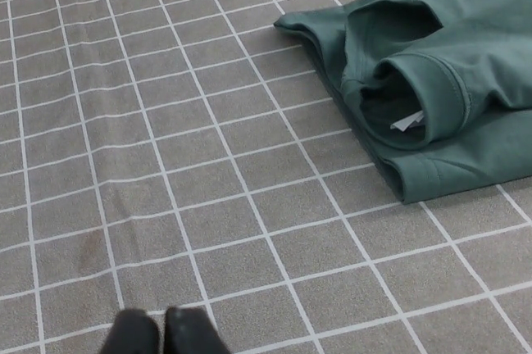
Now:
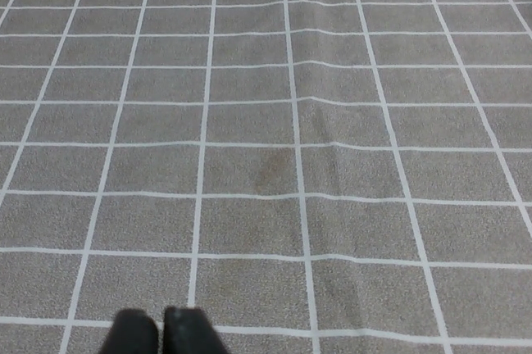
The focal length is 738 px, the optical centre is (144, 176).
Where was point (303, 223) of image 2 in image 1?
[118, 292]
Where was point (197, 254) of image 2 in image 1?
[43, 340]
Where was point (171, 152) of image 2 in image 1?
[8, 257]
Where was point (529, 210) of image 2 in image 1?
[273, 238]
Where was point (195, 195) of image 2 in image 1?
[34, 289]
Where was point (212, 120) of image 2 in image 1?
[36, 219]
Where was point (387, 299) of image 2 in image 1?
hidden
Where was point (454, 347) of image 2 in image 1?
out of view
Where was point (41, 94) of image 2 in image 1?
out of view
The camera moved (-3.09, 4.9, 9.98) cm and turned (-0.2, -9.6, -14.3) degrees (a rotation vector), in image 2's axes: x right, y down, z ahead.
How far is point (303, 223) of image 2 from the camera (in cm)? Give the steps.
In image 1: (118, 292)
Lens distortion: small
Without the rotation = (118, 292) rotated by (0.2, 9.6, 14.3) degrees = (213, 295)
Parallax in x = 213 − 303 = -90 px
Pixels from centre = 213 − 144 = 69 px
Depth = (focal length × move right − pixels from centre × move ahead) ÷ parallax = (738 × (-3.09) − 69 × 9.98) ÷ (-90) = (-2280.42 − 688.62) ÷ (-90) = -2969.04 ÷ (-90) = 33.0 cm
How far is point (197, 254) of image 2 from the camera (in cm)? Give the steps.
In image 1: (43, 340)
Lens distortion: small
Without the rotation = (43, 340) rotated by (0.2, 9.6, 14.3) degrees = (130, 321)
Parallax in x = 130 − 197 = -67 px
Pixels from centre = 130 − 144 = -14 px
Depth = (focal length × move right − pixels from centre × move ahead) ÷ parallax = (738 × (-3.09) − (-14) × 9.98) ÷ (-67) = (-2280.42 − (-139.72)) ÷ (-67) = -2140.7 ÷ (-67) = 32.0 cm
